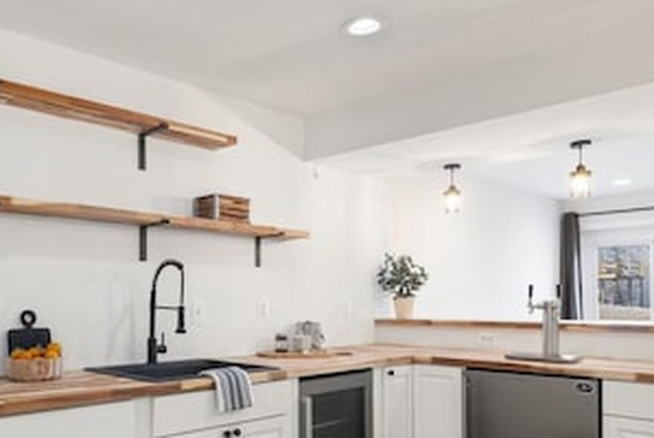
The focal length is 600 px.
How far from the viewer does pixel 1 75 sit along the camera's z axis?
2.42 metres

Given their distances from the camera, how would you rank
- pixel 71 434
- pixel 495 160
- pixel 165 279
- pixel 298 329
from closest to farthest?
1. pixel 71 434
2. pixel 165 279
3. pixel 298 329
4. pixel 495 160

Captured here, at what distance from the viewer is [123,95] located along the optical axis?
9.54 ft

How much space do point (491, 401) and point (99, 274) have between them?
2.03 m

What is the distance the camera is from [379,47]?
9.88ft

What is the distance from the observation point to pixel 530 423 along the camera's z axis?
304 cm

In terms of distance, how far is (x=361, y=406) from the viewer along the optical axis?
3.10m

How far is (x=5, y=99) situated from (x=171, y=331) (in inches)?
51.2

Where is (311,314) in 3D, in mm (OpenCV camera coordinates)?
(-112, 608, 3834)

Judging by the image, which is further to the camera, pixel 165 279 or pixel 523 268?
pixel 523 268

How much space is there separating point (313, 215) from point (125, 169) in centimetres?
145

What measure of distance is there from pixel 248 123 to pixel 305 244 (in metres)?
0.82

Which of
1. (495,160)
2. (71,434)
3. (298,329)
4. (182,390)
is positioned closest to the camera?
(71,434)

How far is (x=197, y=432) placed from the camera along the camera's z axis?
87.3 inches

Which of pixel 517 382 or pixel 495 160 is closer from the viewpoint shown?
pixel 517 382

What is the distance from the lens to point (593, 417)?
2.90m

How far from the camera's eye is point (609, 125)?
3.58 metres

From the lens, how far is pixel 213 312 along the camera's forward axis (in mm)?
3165

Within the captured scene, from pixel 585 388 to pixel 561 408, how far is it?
138mm

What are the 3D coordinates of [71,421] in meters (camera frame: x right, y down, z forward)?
(-0.83, 0.66, 1.79)

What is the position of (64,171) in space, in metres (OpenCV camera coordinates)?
(-1.16, -0.22, 2.56)

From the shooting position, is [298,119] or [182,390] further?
[298,119]

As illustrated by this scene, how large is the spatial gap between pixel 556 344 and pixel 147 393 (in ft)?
7.48
